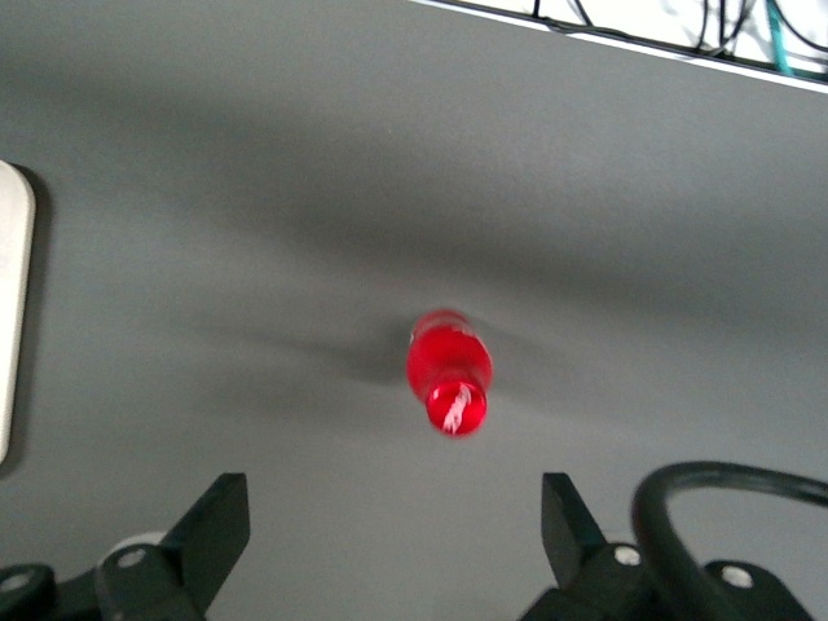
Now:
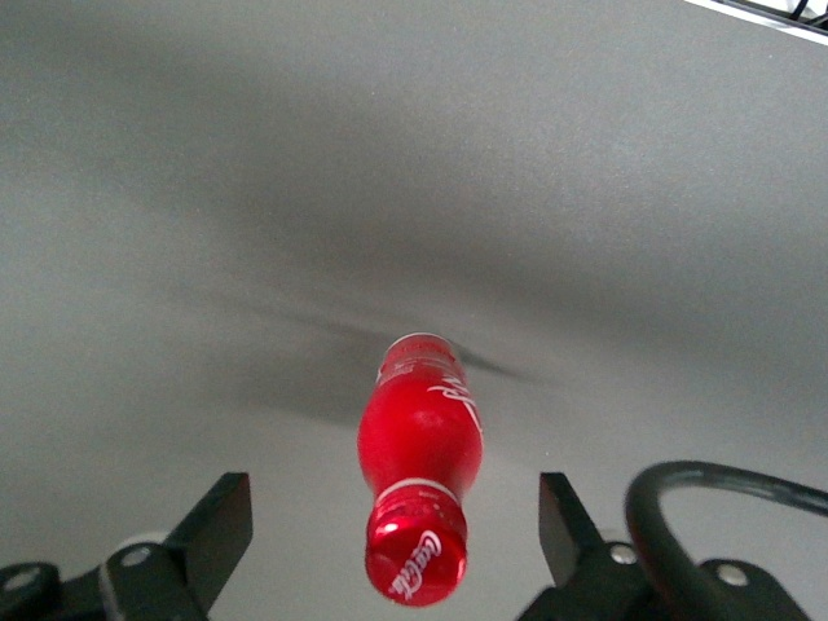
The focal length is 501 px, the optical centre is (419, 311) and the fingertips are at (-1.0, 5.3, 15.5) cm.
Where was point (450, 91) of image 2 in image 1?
[449, 124]
